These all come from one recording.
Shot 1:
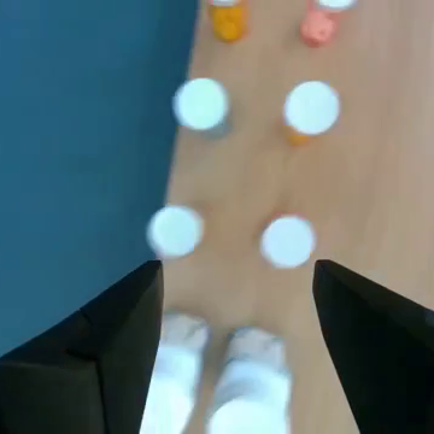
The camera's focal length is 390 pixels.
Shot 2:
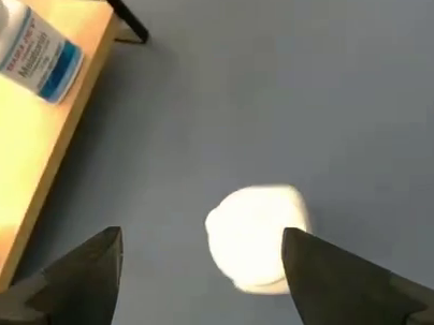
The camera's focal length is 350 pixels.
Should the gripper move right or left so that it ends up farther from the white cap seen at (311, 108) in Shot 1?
left

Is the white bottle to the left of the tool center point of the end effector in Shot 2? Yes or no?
yes

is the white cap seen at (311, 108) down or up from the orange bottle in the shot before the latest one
down

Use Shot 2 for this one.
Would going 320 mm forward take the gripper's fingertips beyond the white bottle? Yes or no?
yes

